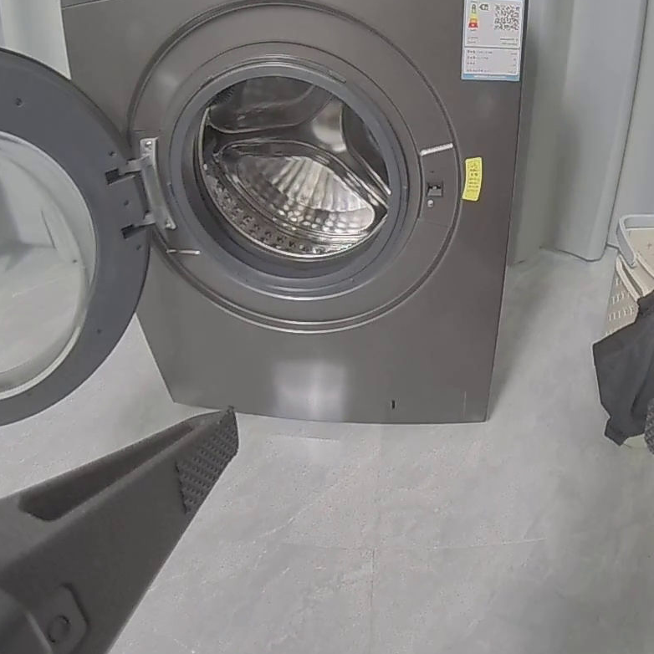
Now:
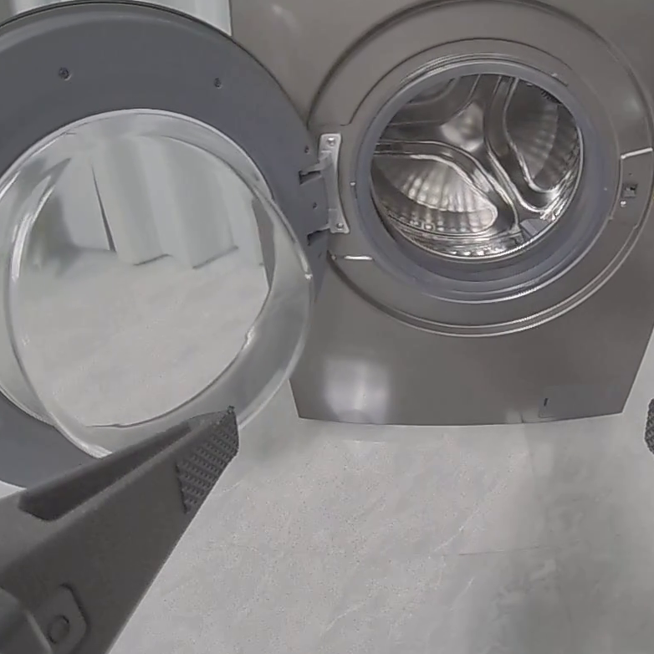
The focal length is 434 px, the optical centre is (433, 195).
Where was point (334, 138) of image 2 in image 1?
[150, 142]
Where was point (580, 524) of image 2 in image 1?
[411, 532]
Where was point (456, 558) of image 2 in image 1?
[278, 547]
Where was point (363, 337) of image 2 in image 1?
[203, 327]
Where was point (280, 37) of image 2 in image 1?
[100, 54]
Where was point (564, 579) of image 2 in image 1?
[378, 585]
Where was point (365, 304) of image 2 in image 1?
[200, 296]
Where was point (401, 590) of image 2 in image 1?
[222, 568]
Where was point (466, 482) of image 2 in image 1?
[309, 477]
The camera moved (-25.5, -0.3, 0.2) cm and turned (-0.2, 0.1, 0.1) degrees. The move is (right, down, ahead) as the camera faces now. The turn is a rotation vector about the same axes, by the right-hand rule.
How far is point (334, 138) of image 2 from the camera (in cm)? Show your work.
In image 1: (150, 142)
Lens distortion: too large to triangulate
Depth ~ 51.0 cm
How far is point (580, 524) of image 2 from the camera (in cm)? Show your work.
In image 1: (411, 532)
Lens distortion: too large to triangulate
Depth ~ 53.9 cm
